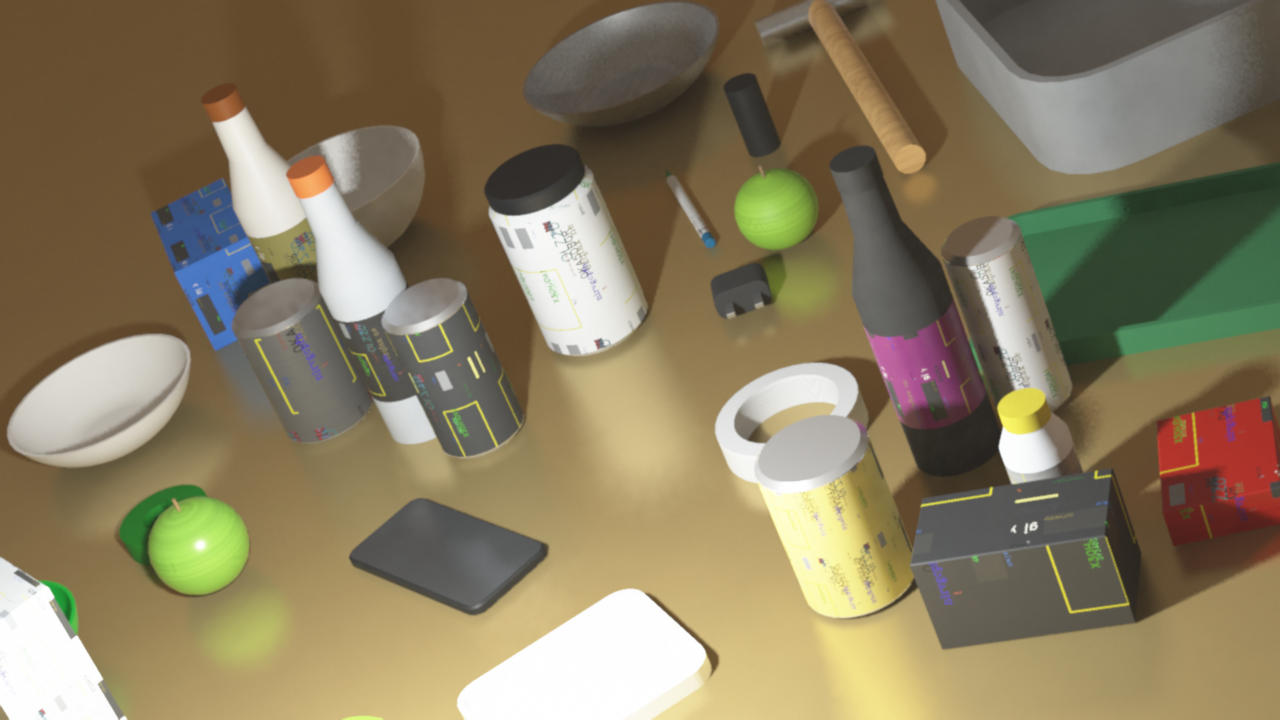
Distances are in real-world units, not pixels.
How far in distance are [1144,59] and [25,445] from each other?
934mm

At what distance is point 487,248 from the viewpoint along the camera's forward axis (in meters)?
2.334

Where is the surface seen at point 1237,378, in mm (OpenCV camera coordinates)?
(386, 12, 1826)

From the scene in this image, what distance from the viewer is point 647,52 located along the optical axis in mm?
2507

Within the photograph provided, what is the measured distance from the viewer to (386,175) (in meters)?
2.452

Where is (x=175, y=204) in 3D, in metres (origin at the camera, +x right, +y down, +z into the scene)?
(-0.398, -0.133, 2.422)

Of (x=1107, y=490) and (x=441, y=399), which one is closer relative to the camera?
(x=1107, y=490)

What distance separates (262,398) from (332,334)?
147 millimetres

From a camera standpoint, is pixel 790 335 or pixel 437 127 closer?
pixel 790 335

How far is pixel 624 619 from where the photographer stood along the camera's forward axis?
72.49 inches

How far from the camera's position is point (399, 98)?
263.8 centimetres

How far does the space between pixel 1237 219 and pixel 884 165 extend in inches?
13.21

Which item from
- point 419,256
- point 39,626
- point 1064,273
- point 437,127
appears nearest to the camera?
point 39,626

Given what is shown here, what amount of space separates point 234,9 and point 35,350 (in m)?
0.619

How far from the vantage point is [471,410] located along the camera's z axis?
2047mm

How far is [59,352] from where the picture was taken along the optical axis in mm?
2455

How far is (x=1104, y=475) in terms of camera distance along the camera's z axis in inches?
66.03
